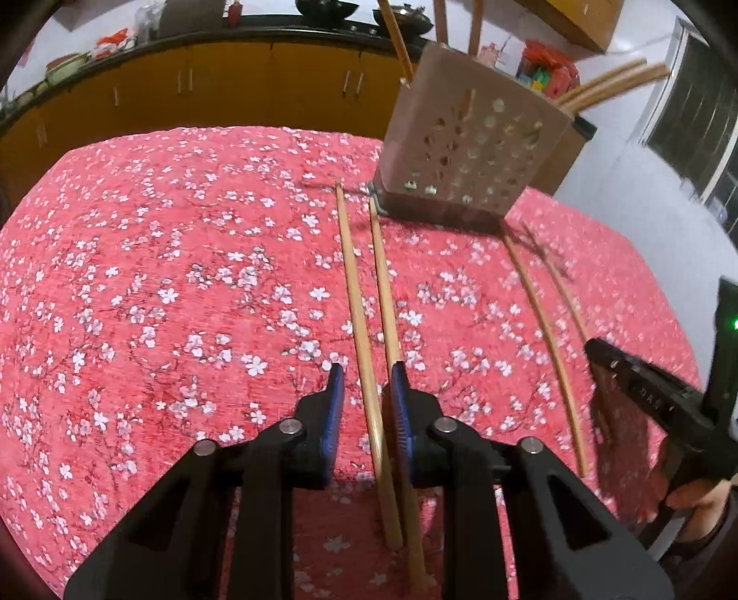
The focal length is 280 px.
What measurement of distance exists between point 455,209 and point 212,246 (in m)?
0.19

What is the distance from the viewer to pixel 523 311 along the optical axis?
20.0cm

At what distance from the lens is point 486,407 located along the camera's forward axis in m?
0.14

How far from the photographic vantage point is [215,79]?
80.5cm

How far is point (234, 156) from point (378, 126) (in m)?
1.18

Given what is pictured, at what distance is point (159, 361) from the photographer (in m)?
0.11

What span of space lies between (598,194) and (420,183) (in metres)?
1.87

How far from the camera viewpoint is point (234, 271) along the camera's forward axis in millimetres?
157

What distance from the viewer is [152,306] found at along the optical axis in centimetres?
12.8

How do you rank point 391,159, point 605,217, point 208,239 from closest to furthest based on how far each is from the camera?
point 208,239 → point 391,159 → point 605,217

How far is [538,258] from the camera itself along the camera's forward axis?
0.26 metres

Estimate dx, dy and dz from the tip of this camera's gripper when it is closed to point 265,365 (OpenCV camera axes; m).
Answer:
(-0.049, -0.003, -0.001)

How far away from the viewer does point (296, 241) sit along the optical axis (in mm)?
184

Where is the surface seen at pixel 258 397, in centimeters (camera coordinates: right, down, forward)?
(-5.0, 4.5, 11.9)

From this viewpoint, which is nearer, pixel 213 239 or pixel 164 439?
pixel 164 439

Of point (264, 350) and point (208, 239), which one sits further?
point (208, 239)

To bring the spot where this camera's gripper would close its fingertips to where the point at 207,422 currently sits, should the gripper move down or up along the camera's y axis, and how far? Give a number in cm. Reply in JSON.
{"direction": "down", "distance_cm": 2.0}

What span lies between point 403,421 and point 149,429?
11.4 cm

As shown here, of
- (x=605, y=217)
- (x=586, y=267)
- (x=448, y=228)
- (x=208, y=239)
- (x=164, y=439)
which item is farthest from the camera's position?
(x=605, y=217)

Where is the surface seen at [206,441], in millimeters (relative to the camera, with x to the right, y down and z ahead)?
(-44, 39, 61)

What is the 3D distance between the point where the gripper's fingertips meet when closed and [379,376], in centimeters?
1.2

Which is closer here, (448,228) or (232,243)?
(232,243)

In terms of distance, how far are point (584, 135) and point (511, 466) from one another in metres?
2.13

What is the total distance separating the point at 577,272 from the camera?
0.890ft

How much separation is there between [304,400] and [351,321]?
2.91 inches

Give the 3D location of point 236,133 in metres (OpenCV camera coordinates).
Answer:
(-0.152, -0.192, 0.263)

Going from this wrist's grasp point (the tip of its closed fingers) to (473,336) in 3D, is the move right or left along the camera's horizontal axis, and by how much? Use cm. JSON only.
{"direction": "right", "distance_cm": 6.8}
